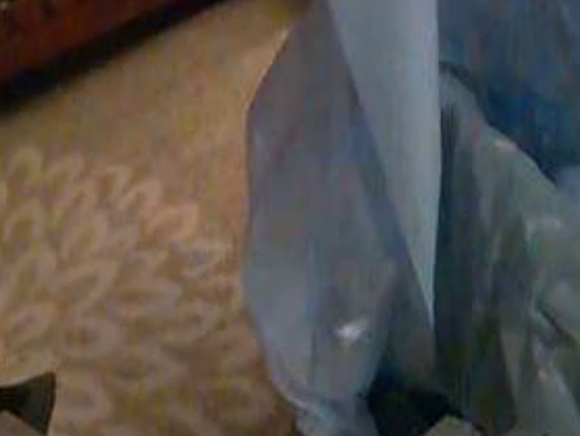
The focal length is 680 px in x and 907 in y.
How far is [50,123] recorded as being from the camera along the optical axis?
2.320 ft

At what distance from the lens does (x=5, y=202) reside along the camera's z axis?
61.7 centimetres

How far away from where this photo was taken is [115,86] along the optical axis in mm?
770

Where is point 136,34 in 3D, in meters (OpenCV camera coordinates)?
(-0.199, -0.179, 0.850)

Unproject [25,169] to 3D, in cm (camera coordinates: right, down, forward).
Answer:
(-26.8, -3.7, 65.4)

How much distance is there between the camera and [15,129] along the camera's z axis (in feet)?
2.270

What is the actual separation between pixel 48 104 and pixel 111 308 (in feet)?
0.863

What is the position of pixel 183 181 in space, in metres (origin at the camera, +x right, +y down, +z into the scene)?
(-0.108, -0.028, 0.674)

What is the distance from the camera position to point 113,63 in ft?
2.627

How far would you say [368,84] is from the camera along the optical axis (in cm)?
16.7

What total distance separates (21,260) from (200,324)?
6.59 inches

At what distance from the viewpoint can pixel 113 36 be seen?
839 millimetres

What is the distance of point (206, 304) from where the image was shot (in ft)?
1.882

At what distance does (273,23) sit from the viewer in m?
0.911
